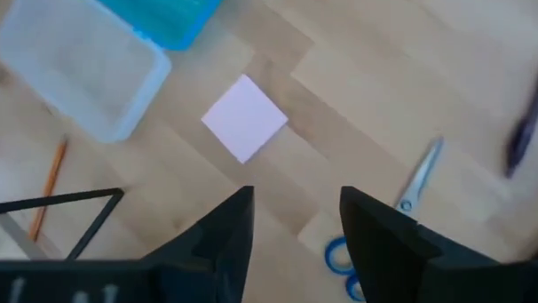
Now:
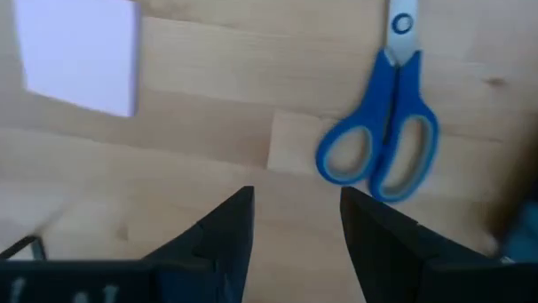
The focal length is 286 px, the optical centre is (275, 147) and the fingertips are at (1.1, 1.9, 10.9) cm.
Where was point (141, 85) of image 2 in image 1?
[260, 153]
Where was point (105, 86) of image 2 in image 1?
[242, 142]
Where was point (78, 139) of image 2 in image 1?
[202, 156]
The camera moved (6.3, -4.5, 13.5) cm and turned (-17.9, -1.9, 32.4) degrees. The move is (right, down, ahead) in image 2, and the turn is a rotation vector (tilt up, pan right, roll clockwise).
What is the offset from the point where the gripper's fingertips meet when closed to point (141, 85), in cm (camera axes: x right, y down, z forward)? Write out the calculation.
Same point in image 1: (260, 153)
Lens distortion: small
With the camera's turn undone = (260, 153) rotated by (17.9, 1.9, -32.4) degrees = (249, 71)
Parallax in x = 249 − 141 = 108 px
Pixels from centre = 249 − 275 = -26 px
Depth = (focal length × move right − pixels from centre × move ahead) / parallax = (286 × 6.3 − (-26) × 13.5) / 108 = (1801.8 − (-351)) / 108 = 2152.8 / 108 = 19.9 cm
Right of the camera = (x − centre x) × depth / focal length = (141 − 275) × 19.9 / 286 = -9.3 cm
Down from the camera = (y − centre y) × depth / focal length = (85 − 147) × 19.9 / 286 = -4.3 cm
Offset = (right, down, depth) − fingertips = (-9.3, -4.3, 19.9) − (1.1, 1.9, 10.9) = (-10.4, -6.2, 9.0) cm
Between the fingers? no
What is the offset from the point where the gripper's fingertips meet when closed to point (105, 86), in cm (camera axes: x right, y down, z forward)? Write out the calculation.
Same point in image 1: (242, 142)
Lens distortion: small
With the camera's turn undone = (242, 142) rotated by (17.9, 1.9, -32.4) degrees = (227, 71)
Parallax in x = 227 − 105 = 122 px
Pixels from centre = 227 − 275 = -48 px
Depth = (focal length × move right − pixels from centre × move ahead) / parallax = (286 × 6.3 − (-48) × 13.5) / 122 = (1801.8 − (-648)) / 122 = 2449.8 / 122 = 20.1 cm
Right of the camera ≈ -12.1 cm
Down from the camera ≈ -4.3 cm
Offset = (right, down, depth) − fingertips = (-12.1, -4.3, 20.1) − (1.1, 1.9, 10.9) = (-13.2, -6.2, 9.2) cm
Between the fingers? no
